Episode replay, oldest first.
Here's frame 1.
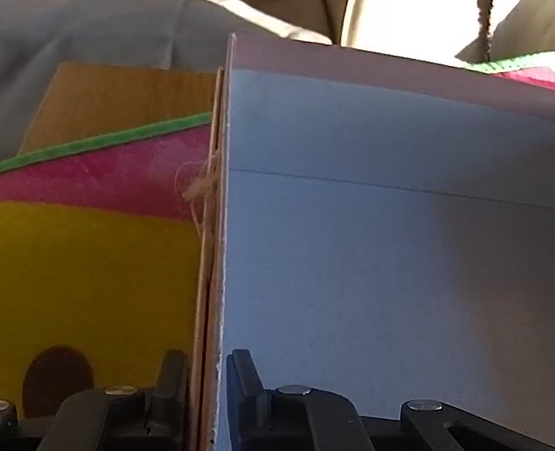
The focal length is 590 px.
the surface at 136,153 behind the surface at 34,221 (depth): 1.9 inches
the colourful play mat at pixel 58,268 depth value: 8.0 inches
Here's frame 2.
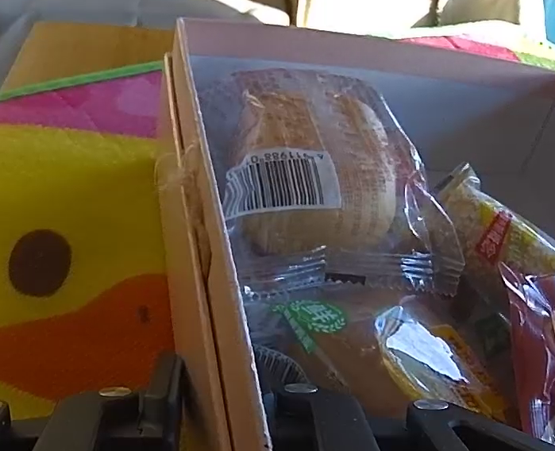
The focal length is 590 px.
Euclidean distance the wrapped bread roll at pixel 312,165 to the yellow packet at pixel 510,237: 2.8 inches
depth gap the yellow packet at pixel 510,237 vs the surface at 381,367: 1.8 inches
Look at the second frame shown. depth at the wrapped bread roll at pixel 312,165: 6.7 inches
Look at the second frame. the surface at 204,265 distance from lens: 5.2 inches
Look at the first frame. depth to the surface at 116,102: 12.2 inches
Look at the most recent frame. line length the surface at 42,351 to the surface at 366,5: 23.1 inches
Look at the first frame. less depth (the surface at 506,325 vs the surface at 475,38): the surface at 506,325
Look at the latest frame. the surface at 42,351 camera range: 6.6 inches
